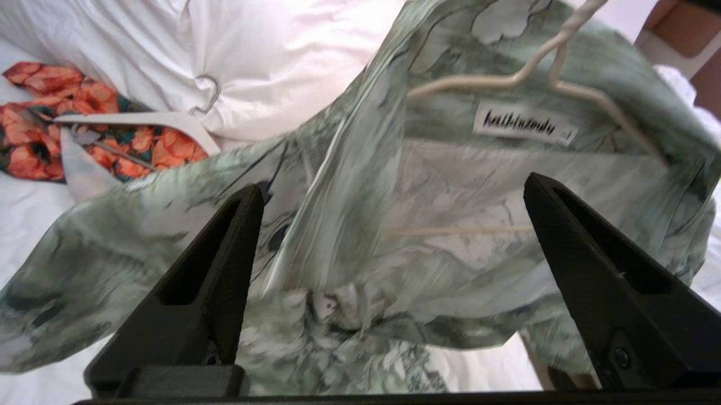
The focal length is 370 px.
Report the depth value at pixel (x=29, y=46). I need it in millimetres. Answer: 807 millimetres
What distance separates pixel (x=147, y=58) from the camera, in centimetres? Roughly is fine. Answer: 75 centimetres
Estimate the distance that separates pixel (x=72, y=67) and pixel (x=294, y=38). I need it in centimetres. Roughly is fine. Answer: 49 centimetres
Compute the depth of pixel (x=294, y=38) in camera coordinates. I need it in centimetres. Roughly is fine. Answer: 78 centimetres
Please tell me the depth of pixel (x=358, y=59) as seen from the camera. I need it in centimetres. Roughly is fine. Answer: 88 centimetres
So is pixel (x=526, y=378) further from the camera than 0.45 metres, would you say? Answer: yes
